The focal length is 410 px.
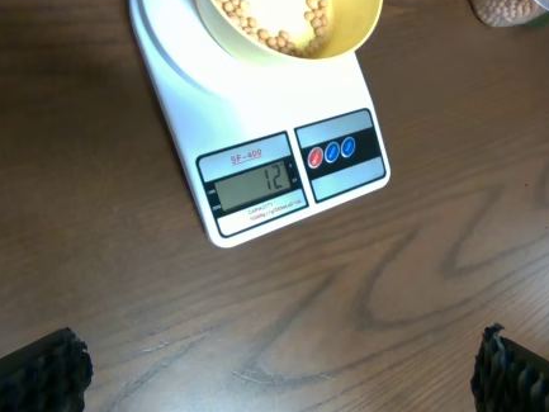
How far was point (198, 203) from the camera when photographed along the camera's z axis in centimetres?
26.3

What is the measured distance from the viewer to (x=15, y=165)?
0.245 m

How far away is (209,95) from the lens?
0.268 meters

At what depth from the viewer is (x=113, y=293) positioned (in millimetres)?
255

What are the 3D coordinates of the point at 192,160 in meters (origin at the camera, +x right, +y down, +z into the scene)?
(-0.052, -0.029, 0.261)

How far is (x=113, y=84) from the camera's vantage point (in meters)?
0.271

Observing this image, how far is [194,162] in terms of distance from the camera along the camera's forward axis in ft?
0.859

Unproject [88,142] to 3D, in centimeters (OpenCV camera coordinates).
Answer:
(-11.7, -4.0, 26.1)

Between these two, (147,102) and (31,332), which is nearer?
(31,332)

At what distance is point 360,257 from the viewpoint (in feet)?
1.054

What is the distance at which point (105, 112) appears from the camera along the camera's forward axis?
26.7 centimetres

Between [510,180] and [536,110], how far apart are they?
3.53 inches

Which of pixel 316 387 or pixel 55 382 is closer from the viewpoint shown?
pixel 55 382

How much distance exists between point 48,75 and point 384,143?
0.248 metres

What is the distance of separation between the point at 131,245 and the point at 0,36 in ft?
0.483

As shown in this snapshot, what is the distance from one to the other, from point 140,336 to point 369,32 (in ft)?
0.762

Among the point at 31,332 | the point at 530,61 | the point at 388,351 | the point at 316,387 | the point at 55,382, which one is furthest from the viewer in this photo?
the point at 530,61

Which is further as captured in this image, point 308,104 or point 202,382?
point 308,104

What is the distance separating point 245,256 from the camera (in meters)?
0.288

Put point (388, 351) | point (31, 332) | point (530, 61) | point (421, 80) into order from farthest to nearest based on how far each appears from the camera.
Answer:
point (530, 61), point (421, 80), point (388, 351), point (31, 332)

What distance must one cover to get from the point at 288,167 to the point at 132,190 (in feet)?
0.342

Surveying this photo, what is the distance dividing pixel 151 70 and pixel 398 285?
0.243 m

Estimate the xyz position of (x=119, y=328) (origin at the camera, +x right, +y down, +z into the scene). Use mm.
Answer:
(-95, 76, 254)
